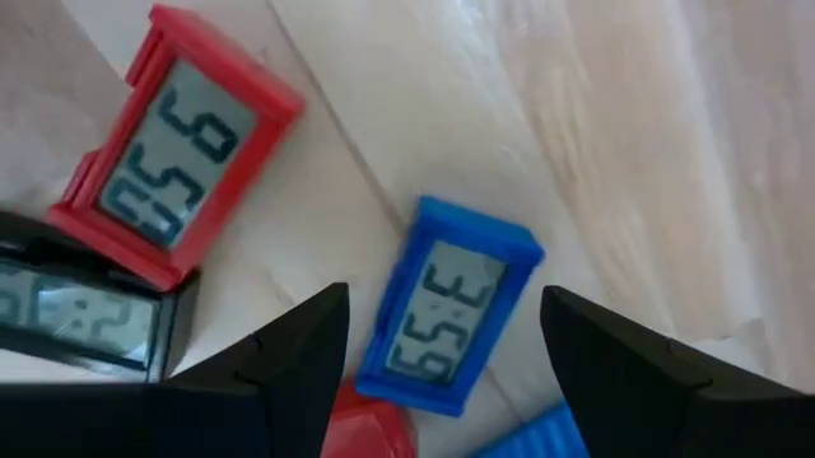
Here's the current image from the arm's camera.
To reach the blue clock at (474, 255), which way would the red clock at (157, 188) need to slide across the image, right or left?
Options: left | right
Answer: right
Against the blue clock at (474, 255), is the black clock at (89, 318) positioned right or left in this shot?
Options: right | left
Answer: left
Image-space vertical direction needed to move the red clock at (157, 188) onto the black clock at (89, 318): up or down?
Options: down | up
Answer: down
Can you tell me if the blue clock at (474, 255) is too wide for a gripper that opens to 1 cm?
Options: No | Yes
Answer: Yes
